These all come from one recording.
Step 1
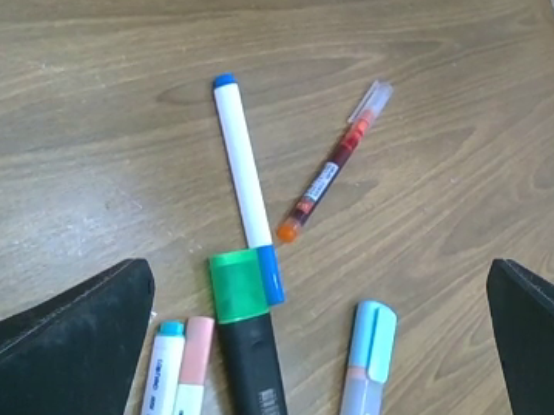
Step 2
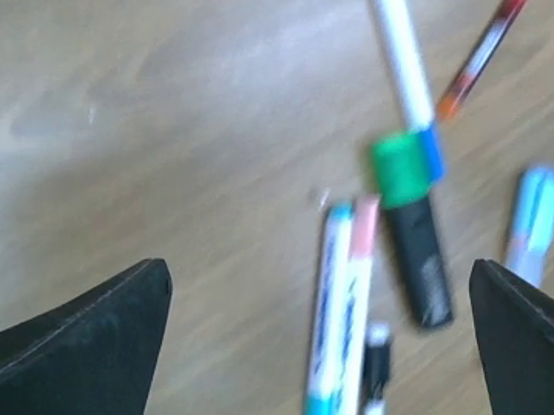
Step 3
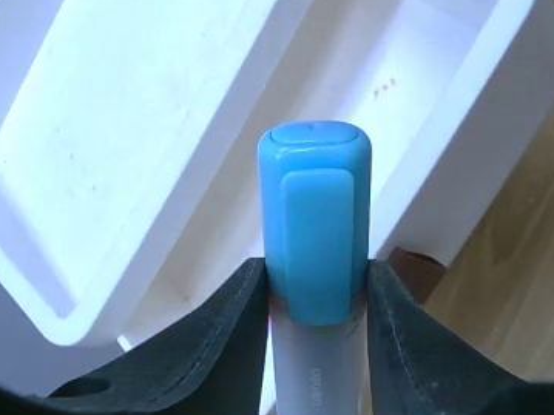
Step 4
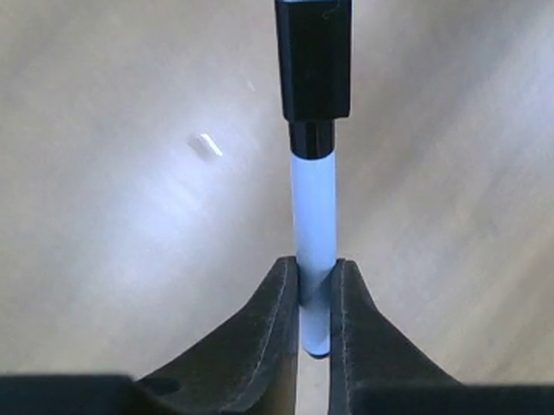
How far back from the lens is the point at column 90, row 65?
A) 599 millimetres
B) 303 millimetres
B
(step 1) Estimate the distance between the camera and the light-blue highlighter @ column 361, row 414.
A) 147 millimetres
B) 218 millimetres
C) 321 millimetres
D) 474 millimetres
C
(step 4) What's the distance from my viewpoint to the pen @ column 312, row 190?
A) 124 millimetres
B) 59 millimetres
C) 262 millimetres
A
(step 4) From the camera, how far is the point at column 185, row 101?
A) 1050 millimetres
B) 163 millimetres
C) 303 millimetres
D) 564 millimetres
C
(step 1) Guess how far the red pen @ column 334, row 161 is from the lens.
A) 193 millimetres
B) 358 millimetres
B
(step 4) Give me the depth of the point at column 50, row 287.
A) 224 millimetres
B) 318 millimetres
B
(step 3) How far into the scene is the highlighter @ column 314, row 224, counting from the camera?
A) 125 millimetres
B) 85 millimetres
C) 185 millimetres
A
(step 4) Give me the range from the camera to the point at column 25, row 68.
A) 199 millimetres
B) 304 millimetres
B
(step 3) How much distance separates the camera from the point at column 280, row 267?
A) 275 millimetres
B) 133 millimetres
B
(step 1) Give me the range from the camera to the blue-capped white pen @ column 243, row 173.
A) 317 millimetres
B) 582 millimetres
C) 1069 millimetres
A
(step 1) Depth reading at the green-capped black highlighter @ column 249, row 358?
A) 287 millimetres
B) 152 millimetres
A
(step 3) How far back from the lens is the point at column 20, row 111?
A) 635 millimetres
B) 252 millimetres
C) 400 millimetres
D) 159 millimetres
C
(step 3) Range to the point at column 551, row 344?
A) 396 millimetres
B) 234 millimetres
A
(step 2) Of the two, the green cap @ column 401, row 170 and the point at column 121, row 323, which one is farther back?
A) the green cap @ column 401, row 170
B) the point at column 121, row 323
A
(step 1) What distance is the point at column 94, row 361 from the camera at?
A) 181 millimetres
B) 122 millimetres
B
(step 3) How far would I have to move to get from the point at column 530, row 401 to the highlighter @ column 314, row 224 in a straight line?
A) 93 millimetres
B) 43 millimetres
A
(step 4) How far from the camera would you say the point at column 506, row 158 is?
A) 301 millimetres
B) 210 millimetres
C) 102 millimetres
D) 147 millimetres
A
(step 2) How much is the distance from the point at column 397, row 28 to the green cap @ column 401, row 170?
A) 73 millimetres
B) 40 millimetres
A
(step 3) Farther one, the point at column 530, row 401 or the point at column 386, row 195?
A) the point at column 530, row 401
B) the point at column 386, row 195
B
